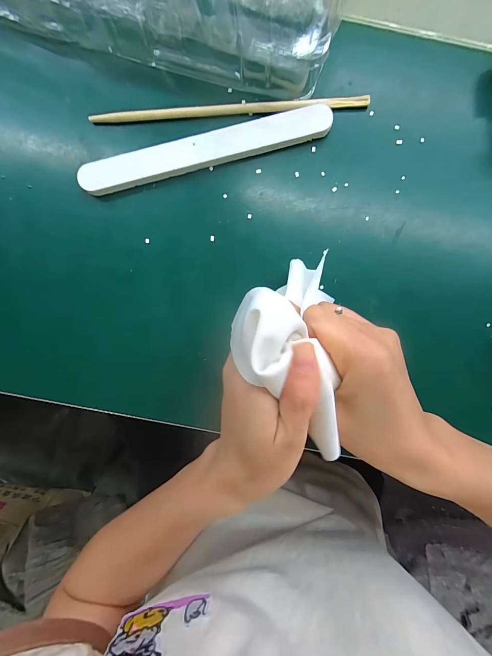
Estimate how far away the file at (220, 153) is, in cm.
20.0
